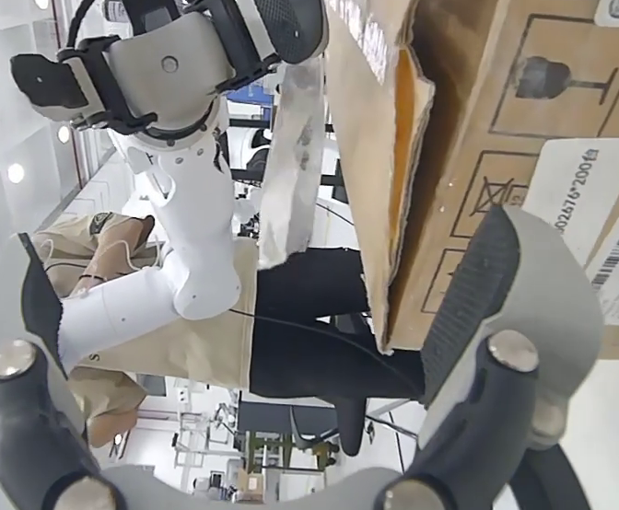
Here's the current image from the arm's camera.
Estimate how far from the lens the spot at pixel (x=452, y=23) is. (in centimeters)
Approx. 12.2 centimetres
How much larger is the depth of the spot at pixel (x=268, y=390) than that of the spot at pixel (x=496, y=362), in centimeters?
Approx. 87.0 centimetres
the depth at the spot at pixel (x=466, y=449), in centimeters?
Approx. 6.8 centimetres
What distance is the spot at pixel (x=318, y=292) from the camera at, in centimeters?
Approx. 95.0 centimetres
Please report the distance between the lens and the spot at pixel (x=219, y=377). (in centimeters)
Approx. 90.2 centimetres
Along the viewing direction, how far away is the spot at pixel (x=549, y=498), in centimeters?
Approx. 8.0 centimetres
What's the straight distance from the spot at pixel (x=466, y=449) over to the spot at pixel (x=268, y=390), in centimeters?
Approx. 91.8 centimetres
